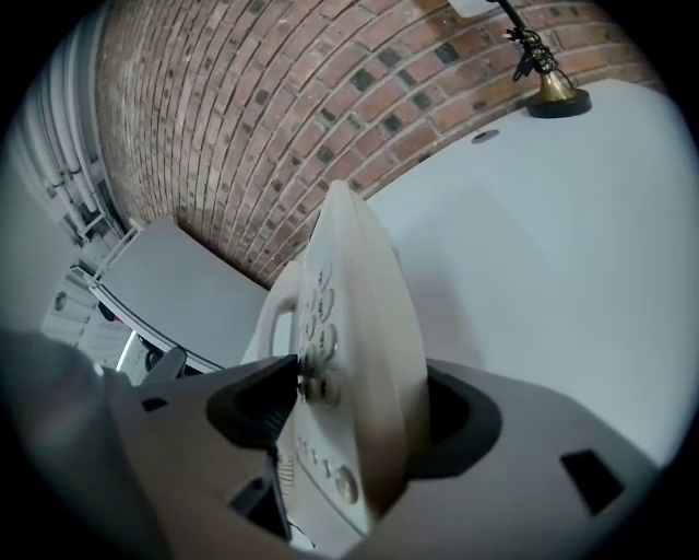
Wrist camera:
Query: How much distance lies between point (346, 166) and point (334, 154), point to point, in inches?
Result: Approximately 1.7 inches.
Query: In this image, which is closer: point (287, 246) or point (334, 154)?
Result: Going with point (334, 154).
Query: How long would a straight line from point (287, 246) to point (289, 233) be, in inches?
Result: Roughly 3.2 inches in a straight line.
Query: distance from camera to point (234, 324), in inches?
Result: About 28.2 inches from the camera.
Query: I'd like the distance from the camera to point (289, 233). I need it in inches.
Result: Looks like 24.4 inches.
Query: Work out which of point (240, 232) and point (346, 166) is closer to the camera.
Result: Point (346, 166) is closer.
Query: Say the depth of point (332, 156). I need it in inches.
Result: It's 14.6 inches away.
